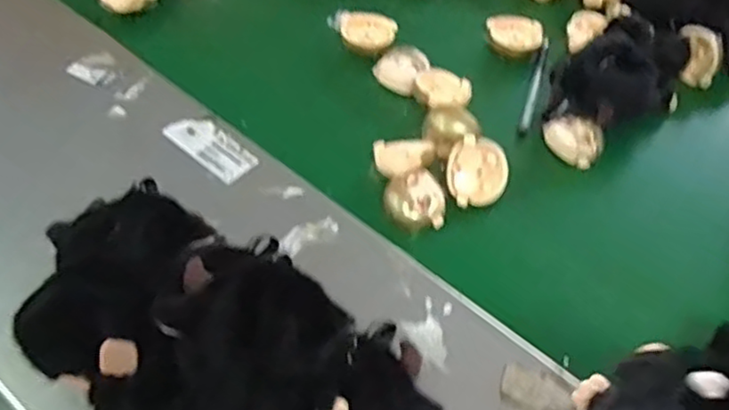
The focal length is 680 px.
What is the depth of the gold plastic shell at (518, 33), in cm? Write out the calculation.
Edge pixels: (486, 36), (544, 36)
Actual span parallel to the image plane ~ 5.5 cm
Span in the image = 544 - 486 = 58 px
Distance from the camera = focal length * actual span / span in the image = 680 * 5.5 / 58 = 64.5 cm
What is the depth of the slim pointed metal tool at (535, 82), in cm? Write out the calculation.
Edge pixels: (547, 38), (521, 137)
Actual span parallel to the image plane ~ 9.3 cm
Span in the image = sqrt((547 - 521)**2 + (137 - 38)**2) = 102 px
Distance from the camera = focal length * actual span / span in the image = 680 * 9.3 / 102 = 62.0 cm
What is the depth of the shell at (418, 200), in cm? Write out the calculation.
Edge pixels: (382, 200), (446, 200)
Actual span parallel to the image plane ~ 4.9 cm
Span in the image = 446 - 382 = 64 px
Distance from the camera = focal length * actual span / span in the image = 680 * 4.9 / 64 = 52.1 cm
